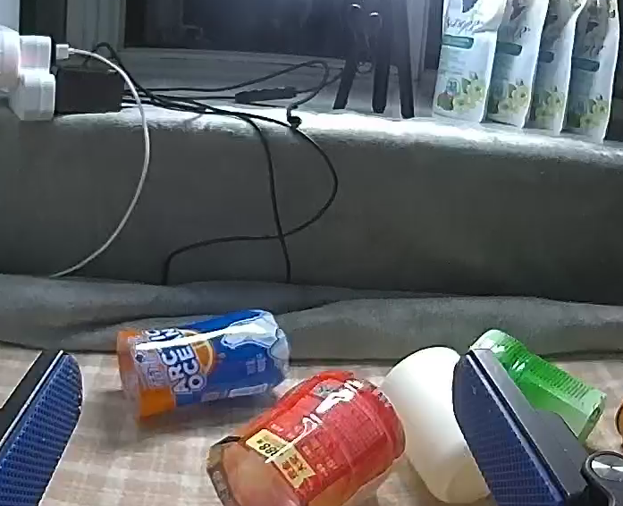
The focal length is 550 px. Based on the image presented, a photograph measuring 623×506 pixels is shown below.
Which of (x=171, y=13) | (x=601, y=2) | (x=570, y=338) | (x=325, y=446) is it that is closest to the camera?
(x=325, y=446)

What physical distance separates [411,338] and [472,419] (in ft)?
1.27

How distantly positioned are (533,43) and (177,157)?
461mm

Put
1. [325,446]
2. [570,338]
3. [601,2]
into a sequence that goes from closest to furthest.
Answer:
[325,446]
[570,338]
[601,2]

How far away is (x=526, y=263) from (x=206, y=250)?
31.7 cm

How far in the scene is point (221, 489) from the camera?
1.042 ft

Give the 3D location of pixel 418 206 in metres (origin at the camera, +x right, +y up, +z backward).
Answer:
(0.098, 0.041, -0.495)

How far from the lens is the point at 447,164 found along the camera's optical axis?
48.3cm

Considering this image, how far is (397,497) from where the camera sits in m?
0.35

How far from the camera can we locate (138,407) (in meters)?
0.36

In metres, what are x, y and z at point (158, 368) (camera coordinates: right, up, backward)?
(-0.105, -0.082, -0.367)

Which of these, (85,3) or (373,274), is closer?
(373,274)

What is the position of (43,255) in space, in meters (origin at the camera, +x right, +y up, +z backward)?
(-0.252, -0.005, -0.477)

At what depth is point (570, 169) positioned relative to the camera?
49.8 centimetres

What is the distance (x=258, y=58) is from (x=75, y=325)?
89.8 cm

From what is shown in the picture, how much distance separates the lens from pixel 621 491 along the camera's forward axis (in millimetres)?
70

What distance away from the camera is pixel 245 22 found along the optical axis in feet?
3.84

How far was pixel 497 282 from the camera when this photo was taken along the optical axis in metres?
0.54

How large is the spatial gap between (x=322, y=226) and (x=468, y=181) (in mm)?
142

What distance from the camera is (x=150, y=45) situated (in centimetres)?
115.7

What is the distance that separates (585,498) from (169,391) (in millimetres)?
336

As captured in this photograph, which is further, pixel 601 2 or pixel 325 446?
pixel 601 2

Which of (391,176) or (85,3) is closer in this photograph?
(391,176)
